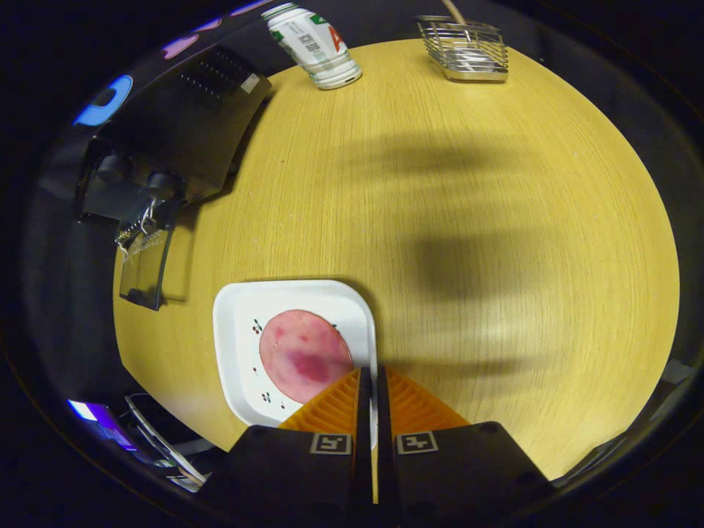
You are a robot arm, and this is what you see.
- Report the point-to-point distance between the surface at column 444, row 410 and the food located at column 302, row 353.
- approx. 4.4 inches
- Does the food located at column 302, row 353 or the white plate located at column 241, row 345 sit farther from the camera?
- the white plate
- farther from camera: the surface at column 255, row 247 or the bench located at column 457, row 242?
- the surface at column 255, row 247
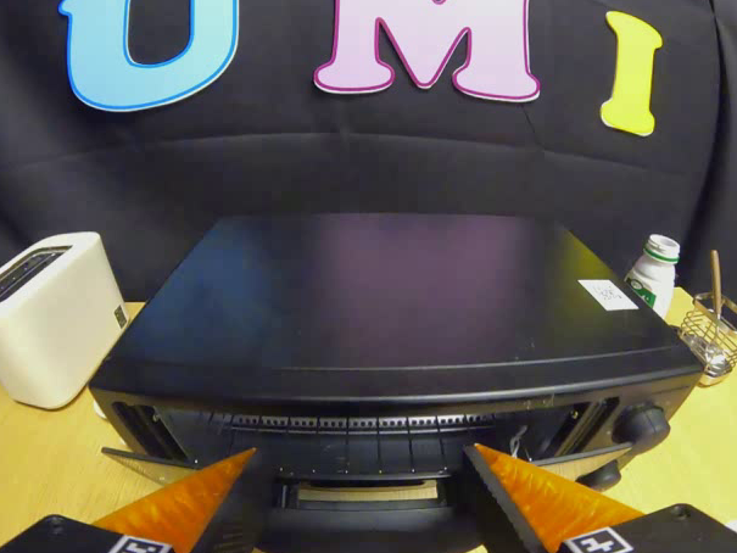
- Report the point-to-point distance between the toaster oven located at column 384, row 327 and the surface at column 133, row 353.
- approx. 5.1 inches
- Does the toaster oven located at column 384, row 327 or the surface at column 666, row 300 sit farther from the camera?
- the surface at column 666, row 300
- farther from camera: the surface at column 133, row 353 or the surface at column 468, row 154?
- the surface at column 468, row 154
